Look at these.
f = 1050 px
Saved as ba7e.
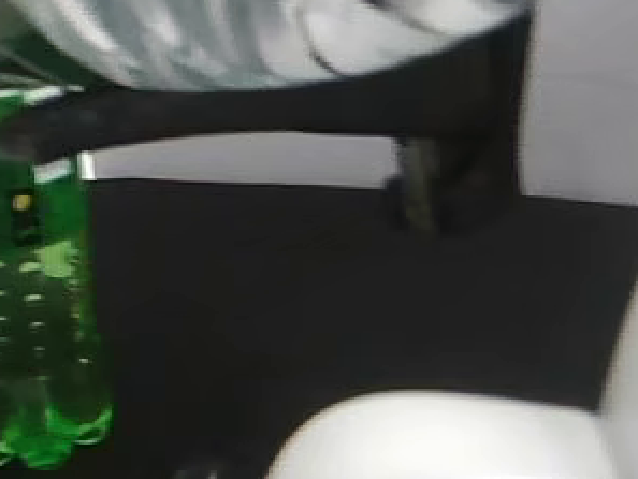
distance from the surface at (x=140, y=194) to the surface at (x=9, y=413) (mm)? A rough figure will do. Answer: Straight-line distance, the surface at (x=140, y=194) to the surface at (x=9, y=413): 327 millimeters.
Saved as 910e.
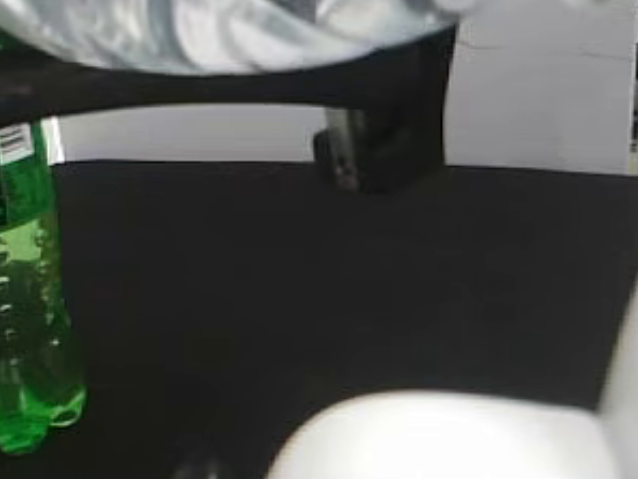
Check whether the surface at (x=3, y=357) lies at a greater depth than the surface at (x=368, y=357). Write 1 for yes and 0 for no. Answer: 0
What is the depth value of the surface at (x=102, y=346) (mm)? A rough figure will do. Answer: The image puts the surface at (x=102, y=346) at a depth of 475 millimeters.
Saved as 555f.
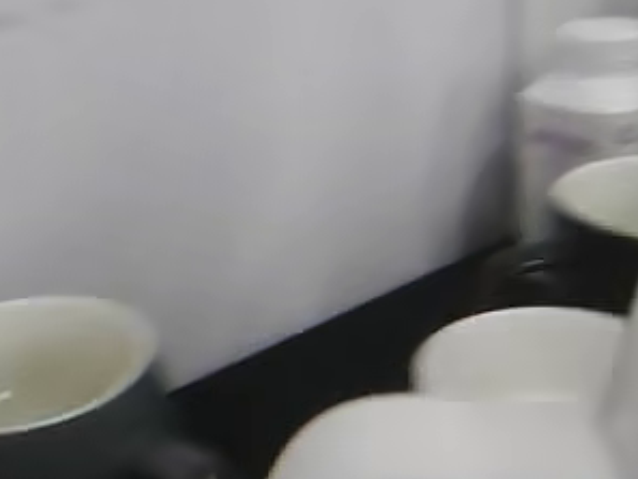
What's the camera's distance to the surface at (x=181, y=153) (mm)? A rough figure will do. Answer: Relative to the camera, the surface at (x=181, y=153) sits at a depth of 413 millimeters.
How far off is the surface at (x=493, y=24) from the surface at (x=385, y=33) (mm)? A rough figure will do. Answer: As the crow flies, the surface at (x=385, y=33) to the surface at (x=493, y=24) is 73 millimeters.
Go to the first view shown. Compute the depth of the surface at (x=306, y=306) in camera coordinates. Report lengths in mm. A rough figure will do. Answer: The camera sees the surface at (x=306, y=306) at a depth of 533 millimeters.
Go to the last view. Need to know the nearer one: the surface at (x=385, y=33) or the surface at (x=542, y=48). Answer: Looking at the surface at (x=385, y=33) and the surface at (x=542, y=48), the camera sits closer to the surface at (x=385, y=33).
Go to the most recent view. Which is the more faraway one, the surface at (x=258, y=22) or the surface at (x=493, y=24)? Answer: Of the two, the surface at (x=258, y=22) and the surface at (x=493, y=24), the farther is the surface at (x=493, y=24).
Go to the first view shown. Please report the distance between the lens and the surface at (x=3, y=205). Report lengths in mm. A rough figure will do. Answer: From where the picture was taken, the surface at (x=3, y=205) is about 367 millimeters away.
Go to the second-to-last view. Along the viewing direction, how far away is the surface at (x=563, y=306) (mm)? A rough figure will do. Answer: As far as I can tell, the surface at (x=563, y=306) is 495 millimeters from the camera.
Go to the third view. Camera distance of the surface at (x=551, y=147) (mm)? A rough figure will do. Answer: The surface at (x=551, y=147) has a depth from the camera of 484 millimeters.
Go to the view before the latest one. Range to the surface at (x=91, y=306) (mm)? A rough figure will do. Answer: Along the camera's viewing axis, the surface at (x=91, y=306) is 516 millimeters out.
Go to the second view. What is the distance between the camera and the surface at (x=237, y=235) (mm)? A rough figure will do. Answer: Seen from the camera, the surface at (x=237, y=235) lies at a depth of 593 millimeters.
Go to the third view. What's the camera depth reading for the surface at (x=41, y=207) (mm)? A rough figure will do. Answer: In camera coordinates, the surface at (x=41, y=207) has a depth of 375 millimeters.
